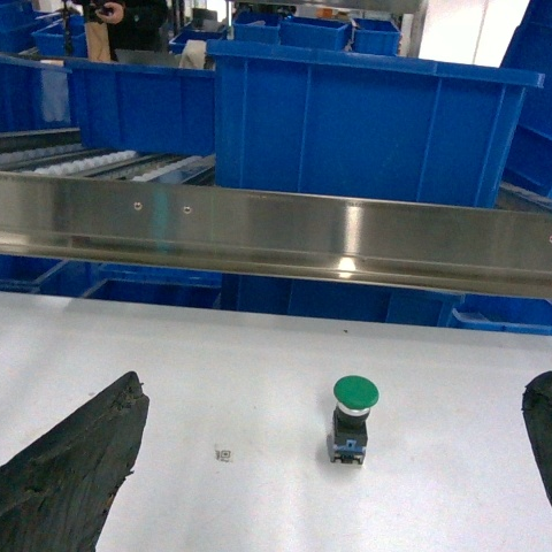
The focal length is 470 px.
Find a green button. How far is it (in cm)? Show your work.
Position in the image: (357, 391)
Edges: (342, 378), (370, 406)
Span in the image = √((370 - 342)² + (406 - 378)²) = 40 px
Physical span ≈ 3.3 cm
Depth = focal length × physical span / span in the image = 470 × 3.3 / 40 = 38.8 cm
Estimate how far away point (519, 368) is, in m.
0.550
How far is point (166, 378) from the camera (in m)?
0.493
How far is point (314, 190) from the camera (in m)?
0.522
